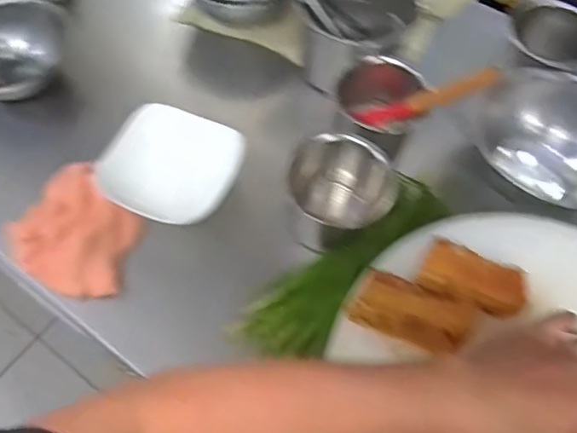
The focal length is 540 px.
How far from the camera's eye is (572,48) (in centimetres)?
73.1

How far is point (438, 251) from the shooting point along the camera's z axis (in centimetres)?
49.5

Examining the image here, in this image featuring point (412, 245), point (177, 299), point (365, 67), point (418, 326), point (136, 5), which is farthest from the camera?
point (136, 5)

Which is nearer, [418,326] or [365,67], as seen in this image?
[418,326]

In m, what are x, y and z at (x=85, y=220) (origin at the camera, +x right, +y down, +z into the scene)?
(-0.228, 0.004, 0.590)

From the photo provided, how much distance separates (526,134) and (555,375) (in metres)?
0.394

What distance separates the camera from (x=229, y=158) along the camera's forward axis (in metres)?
0.610

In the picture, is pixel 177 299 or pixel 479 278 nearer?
pixel 479 278

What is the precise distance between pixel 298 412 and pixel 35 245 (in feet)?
1.322

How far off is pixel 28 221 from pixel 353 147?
37.7 centimetres

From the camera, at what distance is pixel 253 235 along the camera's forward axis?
73.2 cm

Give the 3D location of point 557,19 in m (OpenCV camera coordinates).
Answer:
(0.349, -0.256, 0.722)

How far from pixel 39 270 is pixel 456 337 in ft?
1.402

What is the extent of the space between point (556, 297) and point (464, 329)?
11.9 centimetres

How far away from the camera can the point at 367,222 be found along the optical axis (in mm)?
566

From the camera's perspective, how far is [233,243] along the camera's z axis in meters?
0.727

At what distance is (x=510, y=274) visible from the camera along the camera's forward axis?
0.483 meters

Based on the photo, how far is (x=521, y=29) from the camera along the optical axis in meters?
0.740

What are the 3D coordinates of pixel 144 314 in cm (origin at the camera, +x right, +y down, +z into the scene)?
(-19.0, 12.9, 70.0)

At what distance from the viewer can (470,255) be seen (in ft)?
1.617

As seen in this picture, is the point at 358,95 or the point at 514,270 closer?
the point at 514,270

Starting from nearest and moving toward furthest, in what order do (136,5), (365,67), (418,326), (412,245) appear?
(418,326) < (412,245) < (365,67) < (136,5)

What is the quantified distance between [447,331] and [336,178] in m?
0.231
